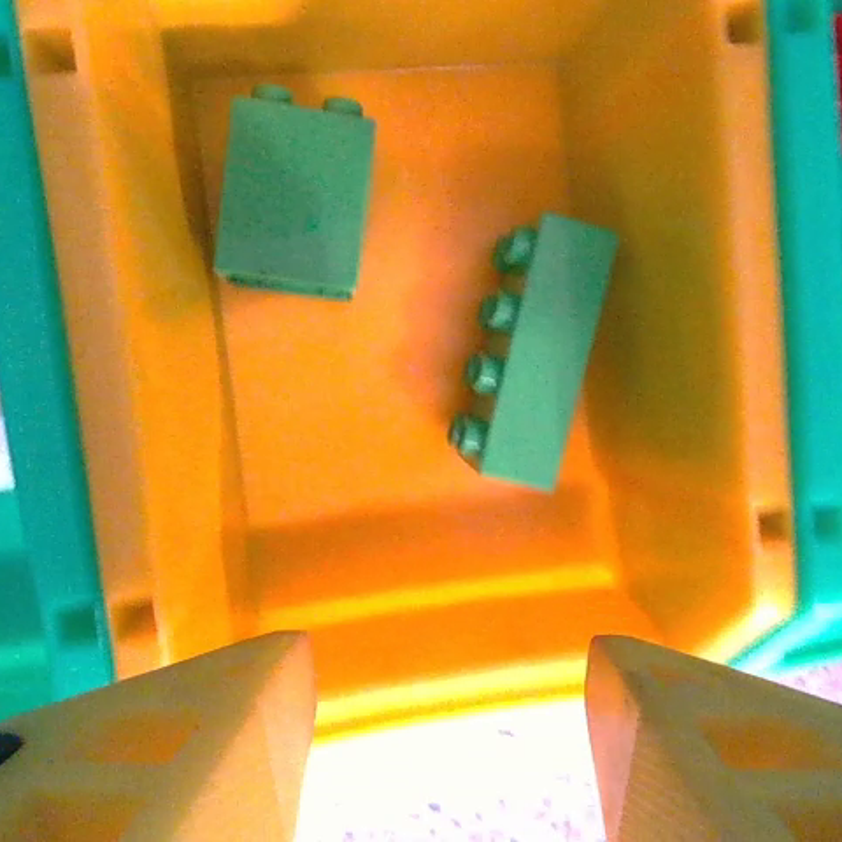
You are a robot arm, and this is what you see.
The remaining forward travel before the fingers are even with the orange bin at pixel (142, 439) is 1 inch.
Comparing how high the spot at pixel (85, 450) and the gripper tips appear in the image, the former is higher.
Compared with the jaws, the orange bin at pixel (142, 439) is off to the left.
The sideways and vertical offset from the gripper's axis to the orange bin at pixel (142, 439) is 0.050 m left and 0.020 m up.
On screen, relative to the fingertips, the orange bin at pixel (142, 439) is higher.
